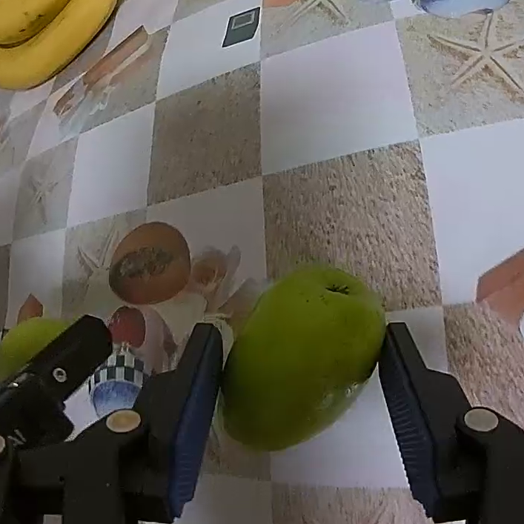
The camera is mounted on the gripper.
From the camera's viewpoint, the farther of the smaller green apple at x=28, y=336 and the large green apple at x=304, y=353 is the smaller green apple.
The large green apple at x=304, y=353 has a width of 3 centimetres.
The vector from the large green apple at x=304, y=353 to the smaller green apple at x=28, y=336 has a length of 12 centimetres.
